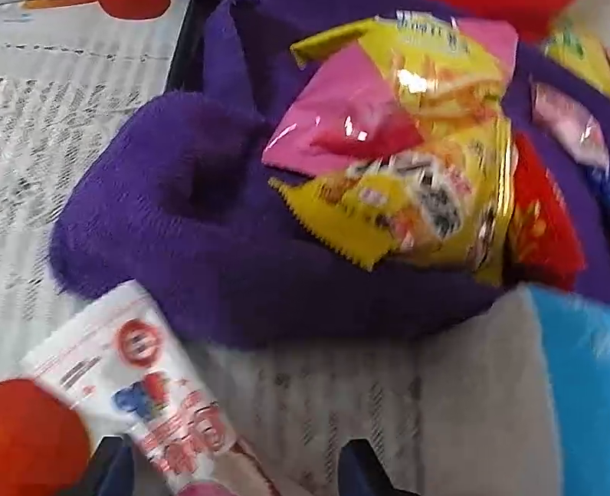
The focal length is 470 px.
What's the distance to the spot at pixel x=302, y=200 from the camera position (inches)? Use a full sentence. The distance between the lens and the spot at pixel x=302, y=200 is 5.8 inches.
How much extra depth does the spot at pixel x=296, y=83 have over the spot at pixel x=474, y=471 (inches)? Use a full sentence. Compared with the spot at pixel x=474, y=471, the spot at pixel x=296, y=83 is farther from the lens by 3.7 inches.
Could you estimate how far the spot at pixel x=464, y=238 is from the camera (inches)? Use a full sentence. The range from the camera to the spot at pixel x=464, y=238 is 5.0 inches.
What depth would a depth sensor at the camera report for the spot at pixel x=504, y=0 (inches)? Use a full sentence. The camera is separated from the spot at pixel x=504, y=0 by 9.7 inches.
